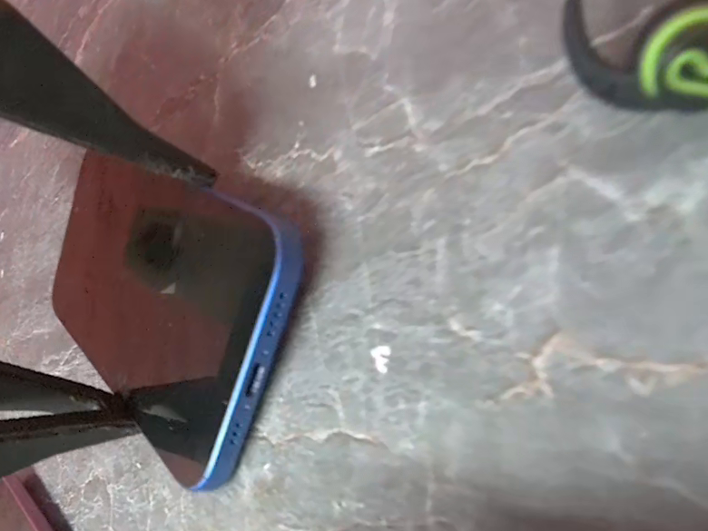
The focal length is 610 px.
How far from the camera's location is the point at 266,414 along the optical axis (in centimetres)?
15.3

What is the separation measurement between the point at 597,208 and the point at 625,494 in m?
0.044

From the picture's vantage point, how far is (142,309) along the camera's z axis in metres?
0.192

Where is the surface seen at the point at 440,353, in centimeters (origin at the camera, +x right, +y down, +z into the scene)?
(1.6, 1.7, 12.8)

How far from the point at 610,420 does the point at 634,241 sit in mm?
27

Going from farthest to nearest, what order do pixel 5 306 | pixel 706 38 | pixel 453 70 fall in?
pixel 5 306 > pixel 453 70 > pixel 706 38

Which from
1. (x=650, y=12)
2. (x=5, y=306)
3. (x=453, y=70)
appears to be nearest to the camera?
(x=650, y=12)

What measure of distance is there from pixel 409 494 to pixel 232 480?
5.3cm

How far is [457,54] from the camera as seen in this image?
0.488 ft

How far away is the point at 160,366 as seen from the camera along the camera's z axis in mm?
176

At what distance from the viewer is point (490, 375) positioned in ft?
0.394

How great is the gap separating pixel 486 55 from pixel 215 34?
116 millimetres

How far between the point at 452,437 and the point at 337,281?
0.151 feet

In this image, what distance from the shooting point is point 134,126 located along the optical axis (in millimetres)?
147

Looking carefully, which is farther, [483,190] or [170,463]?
[170,463]

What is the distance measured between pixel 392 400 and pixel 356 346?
0.016m

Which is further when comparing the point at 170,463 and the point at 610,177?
the point at 170,463

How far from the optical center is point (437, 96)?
149 mm

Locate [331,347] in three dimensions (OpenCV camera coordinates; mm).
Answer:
(-6, 18, 146)

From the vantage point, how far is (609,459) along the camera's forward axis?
104 mm

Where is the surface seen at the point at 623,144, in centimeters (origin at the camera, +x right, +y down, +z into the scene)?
(4.1, -1.7, 12.0)

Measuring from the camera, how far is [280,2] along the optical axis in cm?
20.1

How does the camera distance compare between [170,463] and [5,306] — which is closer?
[170,463]
